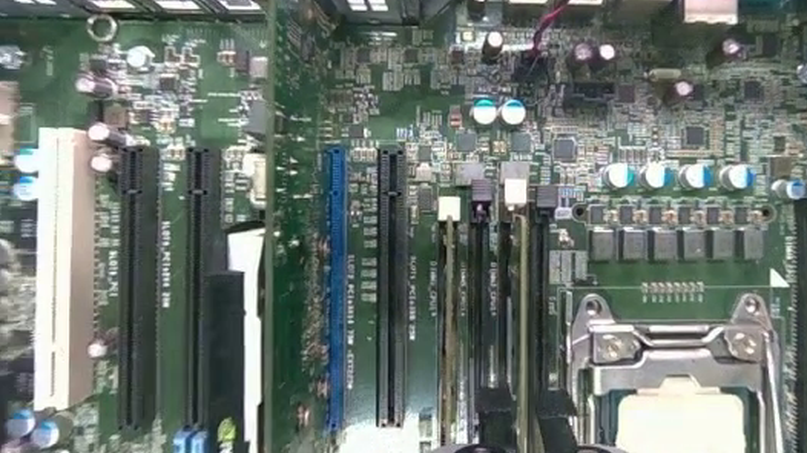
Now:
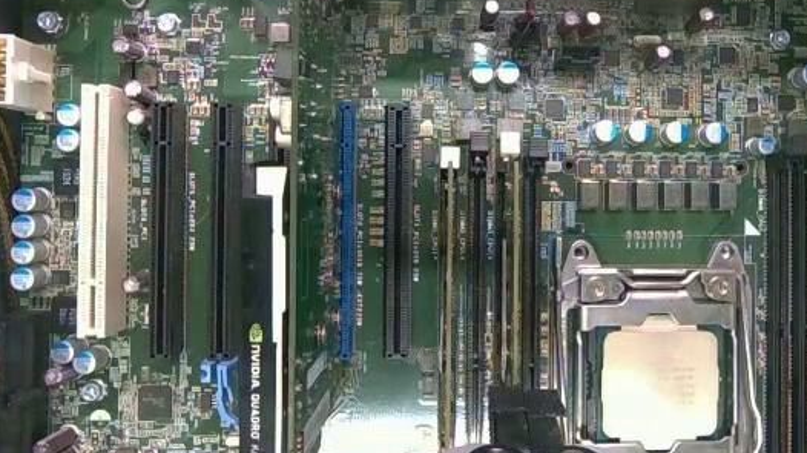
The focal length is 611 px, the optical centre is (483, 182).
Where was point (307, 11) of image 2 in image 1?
[286, 57]
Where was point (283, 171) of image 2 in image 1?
[259, 239]
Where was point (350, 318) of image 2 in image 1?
[340, 382]
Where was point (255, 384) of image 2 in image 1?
out of view
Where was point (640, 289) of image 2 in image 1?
[658, 348]
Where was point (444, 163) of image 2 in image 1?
[442, 215]
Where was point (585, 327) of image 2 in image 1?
[598, 391]
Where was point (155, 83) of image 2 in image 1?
[125, 124]
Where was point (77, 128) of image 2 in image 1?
[37, 176]
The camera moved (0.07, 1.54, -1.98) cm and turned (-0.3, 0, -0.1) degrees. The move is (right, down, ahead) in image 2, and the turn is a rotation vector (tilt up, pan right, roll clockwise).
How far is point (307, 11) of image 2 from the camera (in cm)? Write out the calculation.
In image 1: (286, 57)
Lens distortion: small
Without the rotation = (286, 57) rotated by (0.3, 0, 0.1) degrees = (286, 53)
Shift in y = 53 − 11 = 42 px
Pixels from centre = 53 − 182 = -129 px
Depth = (focal length × move down − pixels from centre × move ahead) ÷ shift = (611 × 1.54 − (-129) × (-1.98)) ÷ 42 = (940.94 − 255.42) ÷ 42 = 685.52 ÷ 42 = 16.3 cm
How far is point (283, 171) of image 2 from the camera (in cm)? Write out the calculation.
In image 1: (259, 239)
Lens distortion: small
Without the rotation = (259, 239) rotated by (0.3, 0, 0.1) degrees = (259, 235)
Shift in y = 235 − 171 = 64 px
Pixels from centre = 235 − 182 = 53 px
Depth = (focal length × move down − pixels from centre × move ahead) ÷ shift = (611 × 1.54 − 53 × (-1.98)) ÷ 64 = (940.94 − (-104.94)) ÷ 64 = 1045.88 ÷ 64 = 16.3 cm
